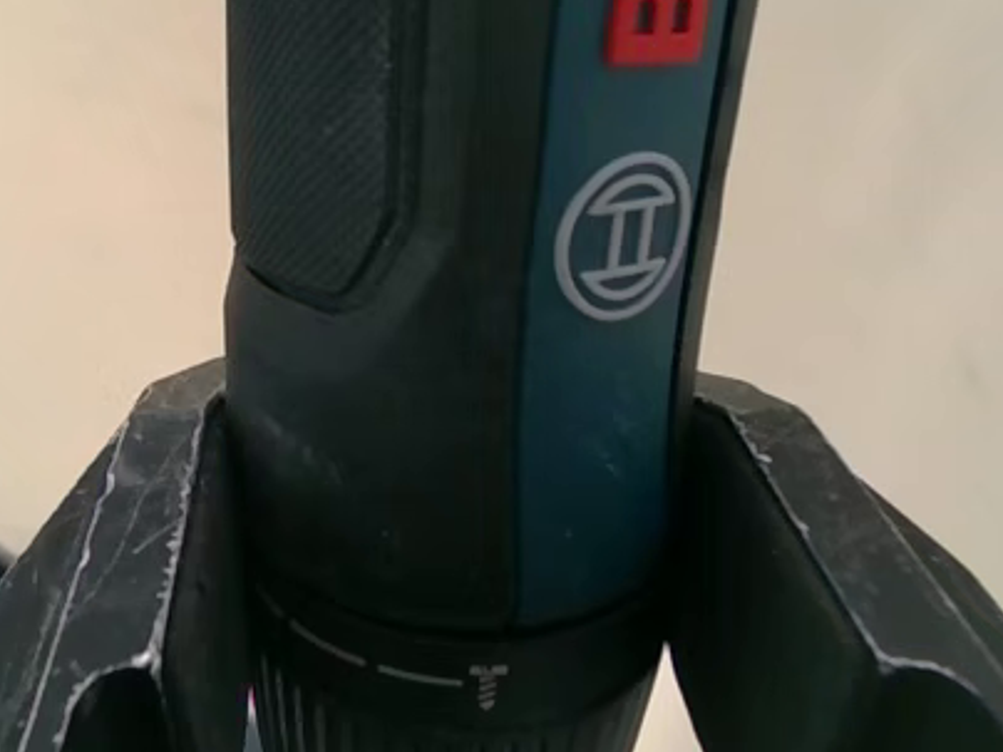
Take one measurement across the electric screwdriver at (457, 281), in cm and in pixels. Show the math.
Actual size ≈ 3.3 cm
Edges: (232, 281), (706, 281)
Apparent size = 706 − 232 = 474 px
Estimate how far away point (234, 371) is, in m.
0.074
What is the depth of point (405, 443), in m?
0.066
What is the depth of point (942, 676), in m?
0.057
